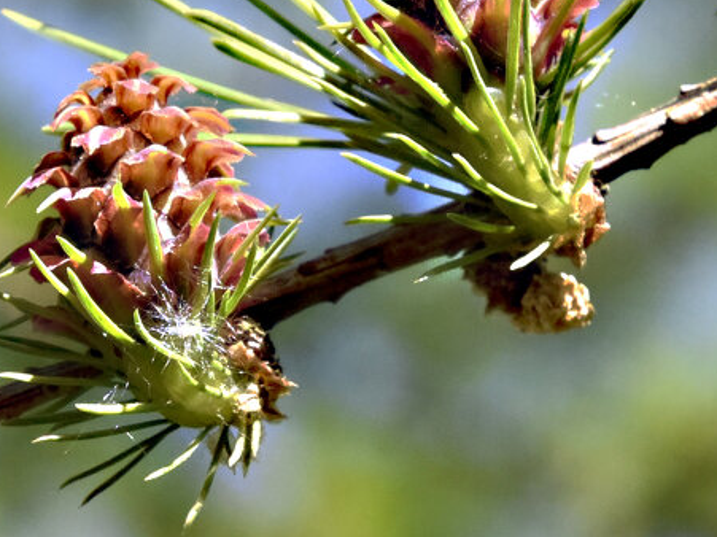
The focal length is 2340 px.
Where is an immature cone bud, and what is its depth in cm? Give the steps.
Location: (155, 224)
Opposite edges: (94, 69), (244, 412)
Size in pixels = sqrt((244 - 94)^2 + (412 - 69)^2) = 374 px
True size: about 2.0 cm
Distance from the camera = focal length * true size / size in pixels = 2340 * 2.0 / 374 = 12.5 cm
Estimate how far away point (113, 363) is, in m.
0.121
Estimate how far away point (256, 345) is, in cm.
12.4
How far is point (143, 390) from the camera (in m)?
0.120
